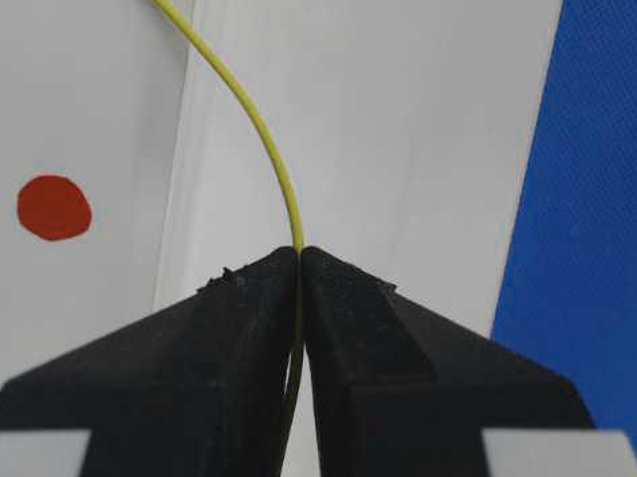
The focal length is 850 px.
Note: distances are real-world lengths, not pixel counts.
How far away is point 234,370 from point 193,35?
111 millimetres

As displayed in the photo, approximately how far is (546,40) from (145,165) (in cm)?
10.7

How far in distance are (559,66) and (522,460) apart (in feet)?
0.565

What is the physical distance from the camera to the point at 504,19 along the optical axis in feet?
0.714

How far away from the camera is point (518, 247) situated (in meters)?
0.233

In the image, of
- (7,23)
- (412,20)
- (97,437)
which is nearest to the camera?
(97,437)

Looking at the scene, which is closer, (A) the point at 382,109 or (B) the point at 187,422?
(B) the point at 187,422

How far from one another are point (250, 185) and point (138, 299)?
4.2 cm

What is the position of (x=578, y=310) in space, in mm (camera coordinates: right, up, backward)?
(72, -20, -238)

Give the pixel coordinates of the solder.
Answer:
(236, 89)

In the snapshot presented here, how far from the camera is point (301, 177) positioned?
0.728 feet

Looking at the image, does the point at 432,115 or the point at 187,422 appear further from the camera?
the point at 432,115

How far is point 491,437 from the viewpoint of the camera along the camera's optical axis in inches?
2.81

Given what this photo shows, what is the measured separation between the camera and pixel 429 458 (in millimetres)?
69

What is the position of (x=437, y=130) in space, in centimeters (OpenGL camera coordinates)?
(3.1, 2.8, -22.3)

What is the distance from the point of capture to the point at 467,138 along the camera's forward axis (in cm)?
22.4

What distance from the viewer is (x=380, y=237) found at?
227 mm

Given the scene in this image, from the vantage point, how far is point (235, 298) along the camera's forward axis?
0.383 feet
